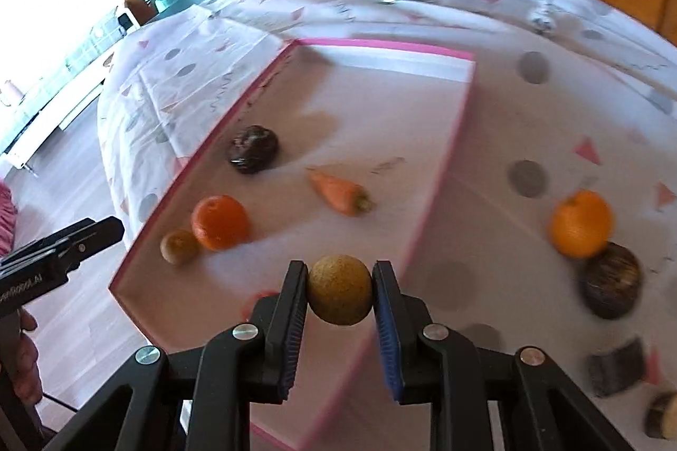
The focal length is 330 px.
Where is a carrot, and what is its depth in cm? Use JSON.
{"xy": [341, 191], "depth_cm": 20.4}
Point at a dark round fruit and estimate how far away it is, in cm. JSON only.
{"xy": [254, 149], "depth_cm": 24.2}
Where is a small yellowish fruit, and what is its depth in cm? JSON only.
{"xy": [179, 247], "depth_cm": 21.1}
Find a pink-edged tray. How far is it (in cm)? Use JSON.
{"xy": [411, 171], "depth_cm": 22.2}
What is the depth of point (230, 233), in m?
0.203
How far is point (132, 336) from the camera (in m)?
0.776
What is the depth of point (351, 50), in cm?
29.5
